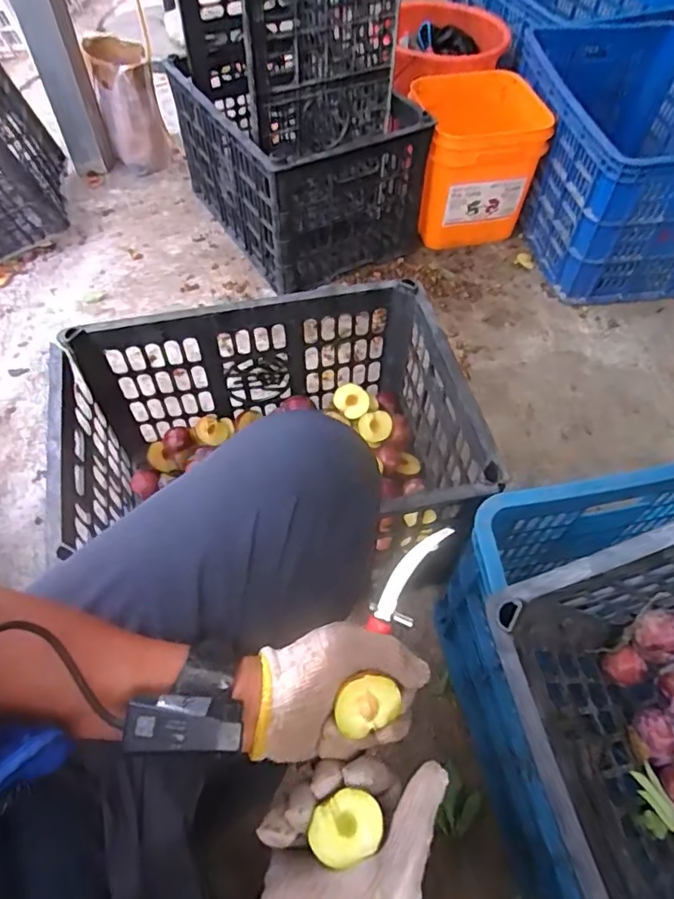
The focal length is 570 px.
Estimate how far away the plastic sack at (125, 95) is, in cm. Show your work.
Endpoints: (109, 35), (147, 173)
Actual size ≈ 34.3 cm
Apparent size = √((147 − 109)² + (173 − 35)²) = 143 px
Depth = focal length × actual size ÷ apparent size = 570 × 34.3 ÷ 143 = 136.7 cm
